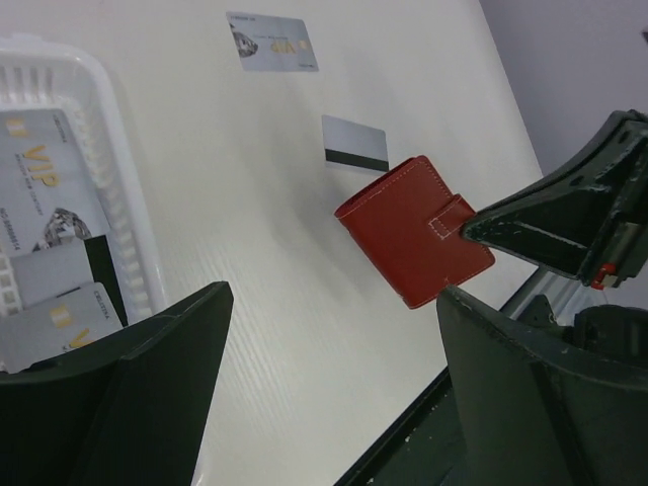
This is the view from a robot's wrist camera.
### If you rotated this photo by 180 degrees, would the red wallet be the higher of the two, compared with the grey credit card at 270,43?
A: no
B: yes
B

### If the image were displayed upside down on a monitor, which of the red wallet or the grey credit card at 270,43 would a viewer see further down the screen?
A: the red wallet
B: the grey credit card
B

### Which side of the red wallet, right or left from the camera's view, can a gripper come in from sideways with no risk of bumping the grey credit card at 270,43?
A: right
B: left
A

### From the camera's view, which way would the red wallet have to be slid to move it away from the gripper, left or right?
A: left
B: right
B

